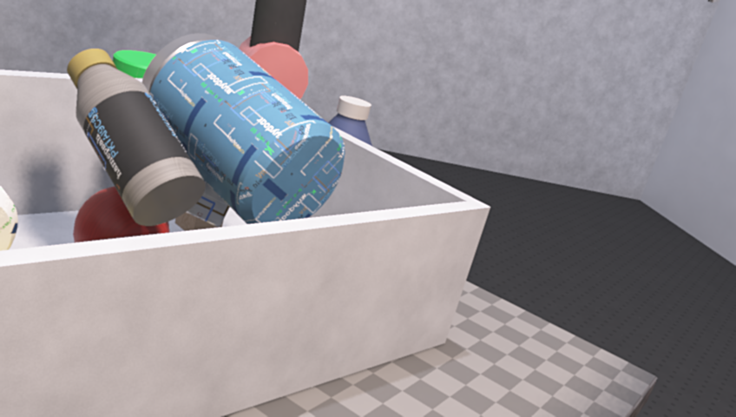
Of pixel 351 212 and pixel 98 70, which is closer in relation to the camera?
pixel 98 70

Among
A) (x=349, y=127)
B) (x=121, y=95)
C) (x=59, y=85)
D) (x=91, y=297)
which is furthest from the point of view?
(x=349, y=127)

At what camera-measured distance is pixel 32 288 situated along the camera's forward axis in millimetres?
327

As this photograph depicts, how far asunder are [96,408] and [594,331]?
88.29 inches

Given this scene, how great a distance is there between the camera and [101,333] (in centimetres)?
36.3

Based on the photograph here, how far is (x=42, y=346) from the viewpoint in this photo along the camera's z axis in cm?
34.3

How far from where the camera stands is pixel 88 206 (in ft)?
1.78

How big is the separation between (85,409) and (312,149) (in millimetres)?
211

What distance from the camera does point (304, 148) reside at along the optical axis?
1.617 feet

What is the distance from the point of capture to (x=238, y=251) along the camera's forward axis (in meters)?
0.41

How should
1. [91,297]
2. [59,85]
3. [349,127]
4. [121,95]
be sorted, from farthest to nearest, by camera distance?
1. [349,127]
2. [59,85]
3. [121,95]
4. [91,297]

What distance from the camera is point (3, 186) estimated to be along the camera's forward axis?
1.977 feet

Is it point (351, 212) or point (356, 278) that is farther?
point (351, 212)

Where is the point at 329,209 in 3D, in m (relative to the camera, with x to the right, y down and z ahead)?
(-0.034, 0.001, 0.675)

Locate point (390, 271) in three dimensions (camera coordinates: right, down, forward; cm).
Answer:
(1.5, 4.3, 51.5)

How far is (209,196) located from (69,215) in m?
0.17

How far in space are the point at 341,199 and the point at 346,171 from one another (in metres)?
0.03

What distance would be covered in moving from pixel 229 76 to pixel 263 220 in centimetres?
10.2

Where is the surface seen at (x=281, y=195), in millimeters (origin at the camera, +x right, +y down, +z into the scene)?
(-58, -8, 506)

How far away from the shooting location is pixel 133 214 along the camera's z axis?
467 mm

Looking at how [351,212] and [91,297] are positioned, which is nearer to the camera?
[91,297]

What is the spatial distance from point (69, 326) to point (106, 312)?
0.058 feet

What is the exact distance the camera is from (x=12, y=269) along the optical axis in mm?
316
